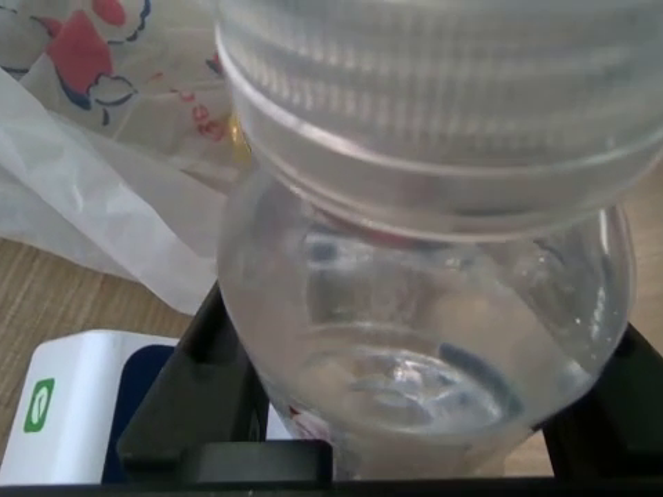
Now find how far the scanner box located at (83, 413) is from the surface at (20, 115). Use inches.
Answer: About 4.2 inches.
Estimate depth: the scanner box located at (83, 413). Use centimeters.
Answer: About 16.1 centimeters.
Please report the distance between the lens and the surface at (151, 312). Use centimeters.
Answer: About 22.5 centimeters.
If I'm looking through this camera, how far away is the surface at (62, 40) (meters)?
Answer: About 0.234 meters.
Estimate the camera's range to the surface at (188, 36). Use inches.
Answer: About 11.1 inches.
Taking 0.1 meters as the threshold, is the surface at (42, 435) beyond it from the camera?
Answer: Yep.
